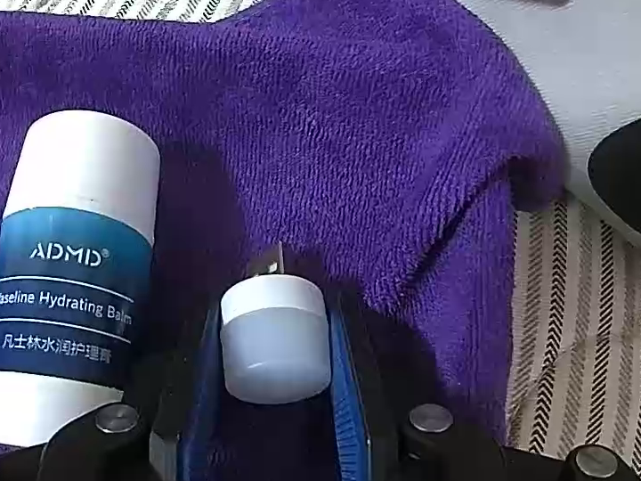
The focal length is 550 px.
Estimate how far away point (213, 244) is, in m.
0.134
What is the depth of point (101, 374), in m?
0.094
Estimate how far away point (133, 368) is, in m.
0.095
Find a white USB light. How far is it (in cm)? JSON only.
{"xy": [271, 340], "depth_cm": 10.5}
